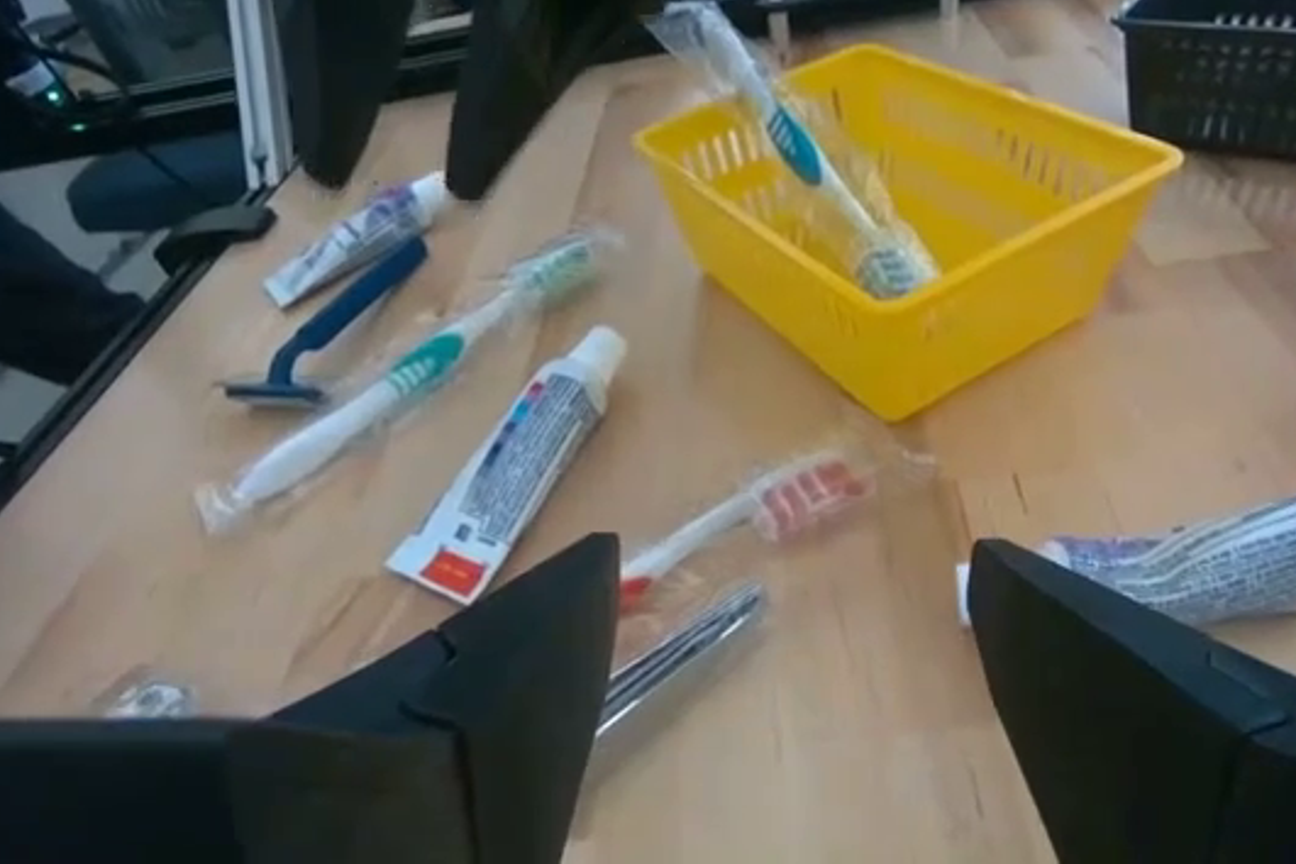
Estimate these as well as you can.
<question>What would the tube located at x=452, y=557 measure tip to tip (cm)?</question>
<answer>About 10.3 cm</answer>
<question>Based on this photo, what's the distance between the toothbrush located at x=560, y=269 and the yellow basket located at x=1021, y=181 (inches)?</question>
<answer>About 7.1 in</answer>
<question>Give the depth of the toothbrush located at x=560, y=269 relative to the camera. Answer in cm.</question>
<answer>About 32.5 cm</answer>
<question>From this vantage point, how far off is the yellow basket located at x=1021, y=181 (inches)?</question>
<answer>About 10.9 in</answer>
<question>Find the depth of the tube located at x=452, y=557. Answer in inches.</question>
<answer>About 9.3 in</answer>
